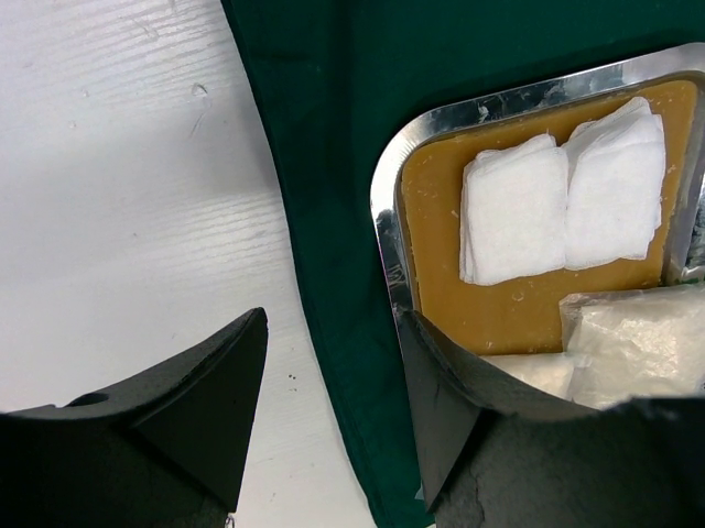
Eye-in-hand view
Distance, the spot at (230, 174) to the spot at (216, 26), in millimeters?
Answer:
I'd say 58 millimeters.
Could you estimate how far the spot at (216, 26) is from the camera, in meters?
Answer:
It's 0.166 meters away.
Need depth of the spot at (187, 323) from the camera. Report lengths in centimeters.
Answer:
Around 22.6 centimeters.
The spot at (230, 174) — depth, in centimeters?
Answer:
The spot at (230, 174) sits about 19.4 centimeters away.
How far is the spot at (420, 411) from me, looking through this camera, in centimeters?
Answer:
Its depth is about 11.6 centimeters.
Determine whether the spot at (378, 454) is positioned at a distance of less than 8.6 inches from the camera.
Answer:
no
